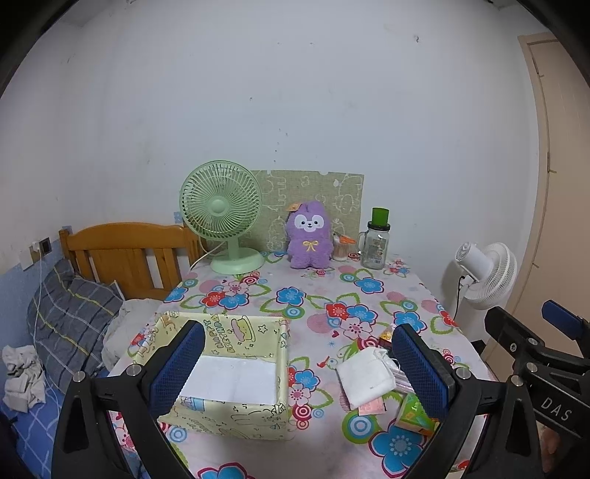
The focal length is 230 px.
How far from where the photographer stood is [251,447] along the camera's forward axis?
21.1cm

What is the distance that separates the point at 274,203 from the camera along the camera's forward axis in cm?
76.4

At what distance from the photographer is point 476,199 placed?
2.421 ft

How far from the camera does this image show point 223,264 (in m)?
0.677

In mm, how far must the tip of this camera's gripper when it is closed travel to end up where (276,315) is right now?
367

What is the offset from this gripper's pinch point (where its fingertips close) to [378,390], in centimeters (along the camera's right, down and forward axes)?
(11.1, 14.7, 12.8)

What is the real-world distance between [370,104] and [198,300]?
2.661 feet

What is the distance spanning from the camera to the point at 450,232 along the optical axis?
2.627ft

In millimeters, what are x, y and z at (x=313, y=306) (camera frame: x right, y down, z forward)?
(39, 112, 516)

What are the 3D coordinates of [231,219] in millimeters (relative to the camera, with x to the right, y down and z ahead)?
(-167, -96, 559)

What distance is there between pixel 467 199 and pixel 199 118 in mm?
1096

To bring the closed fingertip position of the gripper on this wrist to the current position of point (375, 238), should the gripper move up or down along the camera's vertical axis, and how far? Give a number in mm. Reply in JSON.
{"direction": "up", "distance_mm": 94}

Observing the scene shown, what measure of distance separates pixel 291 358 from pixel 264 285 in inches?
10.56

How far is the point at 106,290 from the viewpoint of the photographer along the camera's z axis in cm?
74.4

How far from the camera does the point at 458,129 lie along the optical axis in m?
0.627

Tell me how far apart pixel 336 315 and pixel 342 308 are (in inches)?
1.28

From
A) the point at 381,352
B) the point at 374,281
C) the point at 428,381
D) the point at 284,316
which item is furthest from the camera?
the point at 374,281

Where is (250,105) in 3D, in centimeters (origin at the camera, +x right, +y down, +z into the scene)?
(-15.7, -50.9, 62.3)

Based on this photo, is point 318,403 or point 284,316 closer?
point 318,403

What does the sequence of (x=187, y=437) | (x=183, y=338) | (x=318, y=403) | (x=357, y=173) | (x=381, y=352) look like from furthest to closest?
(x=357, y=173) → (x=381, y=352) → (x=318, y=403) → (x=187, y=437) → (x=183, y=338)

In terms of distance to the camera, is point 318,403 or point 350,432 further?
point 318,403

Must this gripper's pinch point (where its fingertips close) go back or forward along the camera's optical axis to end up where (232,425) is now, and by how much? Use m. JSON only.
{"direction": "forward", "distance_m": 0.067}

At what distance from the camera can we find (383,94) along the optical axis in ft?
1.968

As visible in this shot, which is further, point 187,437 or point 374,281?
point 374,281

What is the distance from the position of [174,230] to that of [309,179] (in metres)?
0.521

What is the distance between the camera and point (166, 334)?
29.7 cm

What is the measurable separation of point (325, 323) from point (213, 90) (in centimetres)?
80.7
